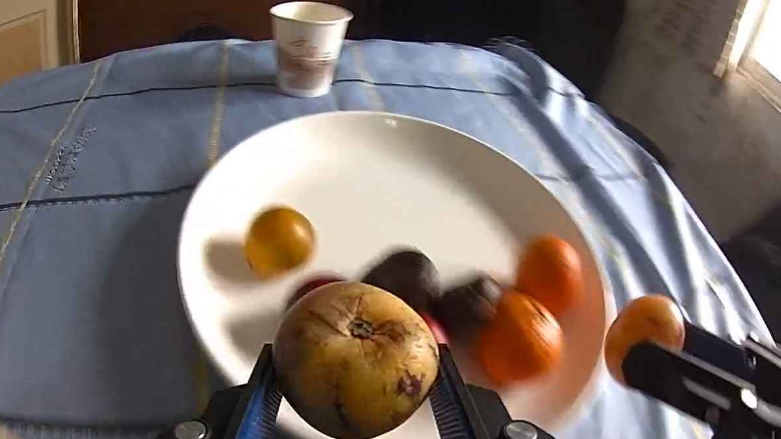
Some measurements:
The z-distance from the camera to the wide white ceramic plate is 12 in.
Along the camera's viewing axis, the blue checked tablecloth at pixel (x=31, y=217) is 9 in out.
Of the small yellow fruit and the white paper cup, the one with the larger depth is the white paper cup.
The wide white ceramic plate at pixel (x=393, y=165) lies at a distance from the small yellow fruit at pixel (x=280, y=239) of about 5 in.
